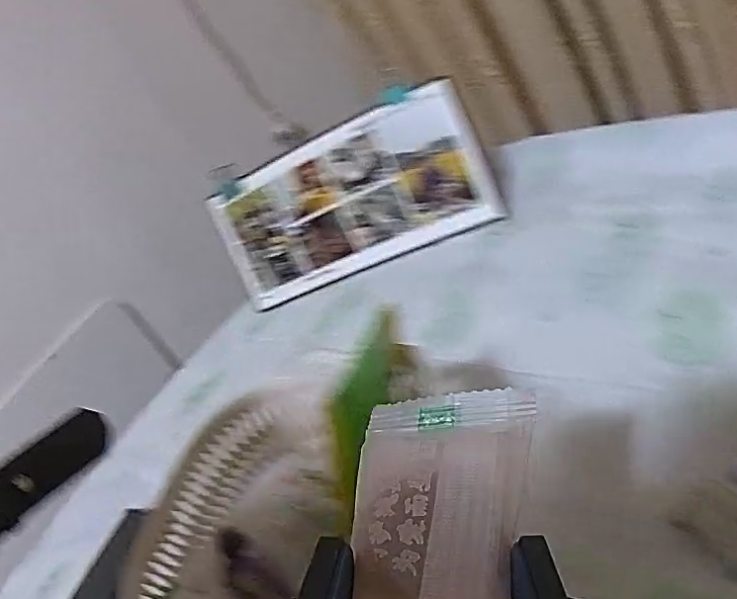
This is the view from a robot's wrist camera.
1. Which sits in front relative to the camera, the surface at <474, 515> or the surface at <470, 323>?
The surface at <474, 515>
2. The surface at <582, 213>: more than 73 centimetres from the lens or not? Yes or no?
No
3. how far away is the surface at <463, 267> from the camera in this shot
No need to be exact.
51 centimetres
4. From where this photo was taken, how far away is the surface at <367, 543>? No need to be exact.
12 centimetres
